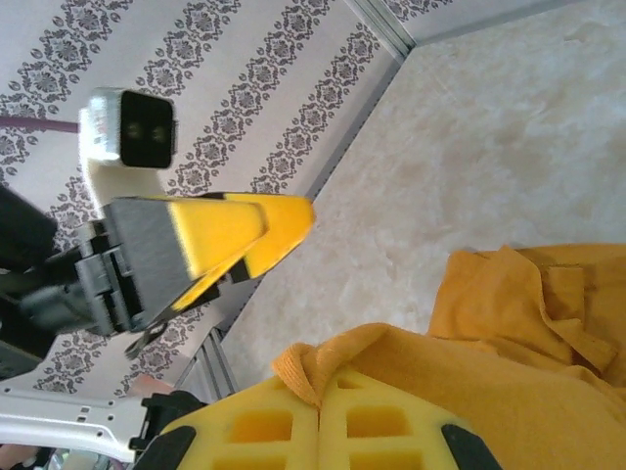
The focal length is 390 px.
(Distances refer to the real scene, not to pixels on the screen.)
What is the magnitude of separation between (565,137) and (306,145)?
1.663 ft

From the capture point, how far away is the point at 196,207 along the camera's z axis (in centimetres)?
16.2

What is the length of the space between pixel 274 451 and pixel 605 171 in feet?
1.335

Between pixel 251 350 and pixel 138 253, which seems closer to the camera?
pixel 138 253

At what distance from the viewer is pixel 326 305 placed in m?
0.562

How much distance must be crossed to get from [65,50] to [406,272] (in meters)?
0.621

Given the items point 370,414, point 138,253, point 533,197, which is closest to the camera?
point 370,414

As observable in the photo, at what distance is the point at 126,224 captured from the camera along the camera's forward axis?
0.563 ft

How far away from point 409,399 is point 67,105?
28.80 inches

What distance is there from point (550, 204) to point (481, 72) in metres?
0.281

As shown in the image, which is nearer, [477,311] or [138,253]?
[138,253]

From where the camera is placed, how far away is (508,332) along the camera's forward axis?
0.319m

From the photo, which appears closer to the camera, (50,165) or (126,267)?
(126,267)

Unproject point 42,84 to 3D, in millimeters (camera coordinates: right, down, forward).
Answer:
(-425, -243, 598)

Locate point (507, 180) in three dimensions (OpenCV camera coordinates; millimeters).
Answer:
(216, -65, 426)

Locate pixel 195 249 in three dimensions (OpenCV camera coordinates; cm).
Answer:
(-4.9, 0.4, 16.1)

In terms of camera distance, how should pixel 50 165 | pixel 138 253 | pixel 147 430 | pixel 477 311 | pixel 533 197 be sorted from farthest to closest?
pixel 50 165
pixel 147 430
pixel 533 197
pixel 477 311
pixel 138 253

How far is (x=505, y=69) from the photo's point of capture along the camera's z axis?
1.714 ft

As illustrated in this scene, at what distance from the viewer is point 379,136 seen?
0.693m

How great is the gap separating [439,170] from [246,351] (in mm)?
430

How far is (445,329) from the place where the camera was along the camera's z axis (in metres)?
0.377

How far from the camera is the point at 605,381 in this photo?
26.3cm

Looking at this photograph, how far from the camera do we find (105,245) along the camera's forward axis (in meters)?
0.196
